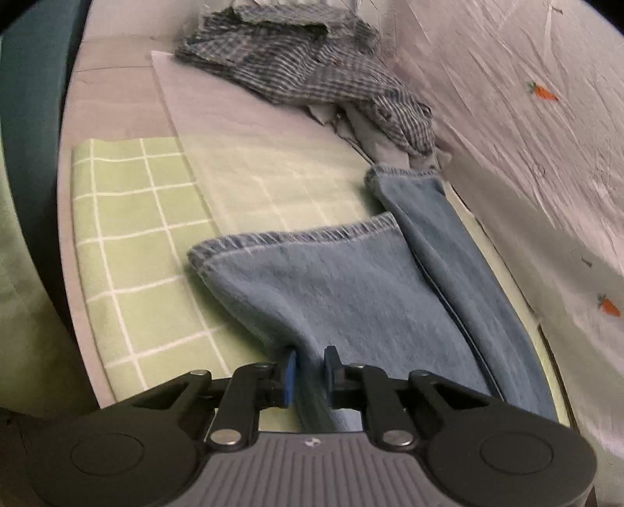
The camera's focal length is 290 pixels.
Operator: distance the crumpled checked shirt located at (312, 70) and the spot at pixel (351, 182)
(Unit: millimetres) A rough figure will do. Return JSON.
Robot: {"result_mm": 205}
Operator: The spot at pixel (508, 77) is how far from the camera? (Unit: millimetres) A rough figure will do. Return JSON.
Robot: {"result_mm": 366}
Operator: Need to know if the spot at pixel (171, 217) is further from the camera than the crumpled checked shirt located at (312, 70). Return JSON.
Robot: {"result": false}
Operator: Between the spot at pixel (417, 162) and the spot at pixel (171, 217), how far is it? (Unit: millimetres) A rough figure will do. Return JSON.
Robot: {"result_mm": 416}
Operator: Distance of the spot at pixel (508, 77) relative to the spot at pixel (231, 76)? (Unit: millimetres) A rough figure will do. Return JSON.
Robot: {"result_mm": 526}
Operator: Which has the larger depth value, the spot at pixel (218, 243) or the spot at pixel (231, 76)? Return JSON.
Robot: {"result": "spot at pixel (231, 76)"}
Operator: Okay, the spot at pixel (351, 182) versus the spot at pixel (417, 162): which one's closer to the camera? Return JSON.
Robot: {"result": "spot at pixel (351, 182)"}
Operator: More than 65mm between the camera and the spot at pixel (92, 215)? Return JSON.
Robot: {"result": true}
